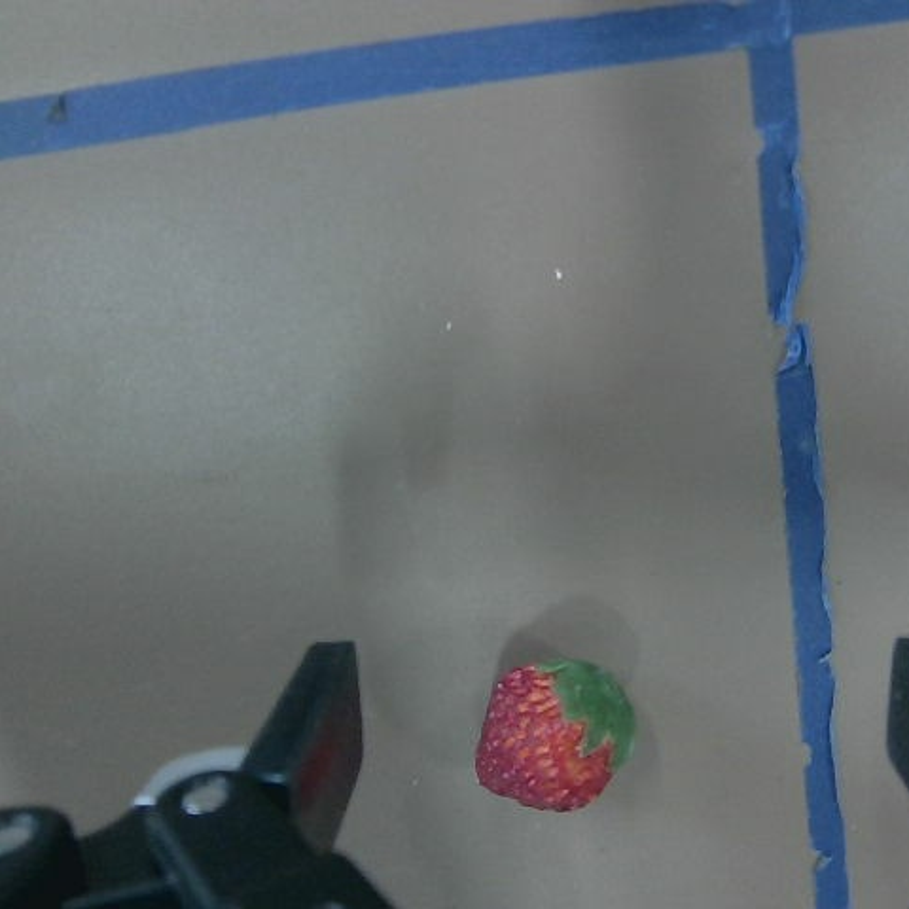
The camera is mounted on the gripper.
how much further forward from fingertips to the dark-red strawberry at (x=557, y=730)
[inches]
~0.8 in.
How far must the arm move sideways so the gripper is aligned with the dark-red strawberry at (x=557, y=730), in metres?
0.012 m left.
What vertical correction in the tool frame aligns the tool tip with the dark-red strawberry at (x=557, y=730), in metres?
0.025 m down.
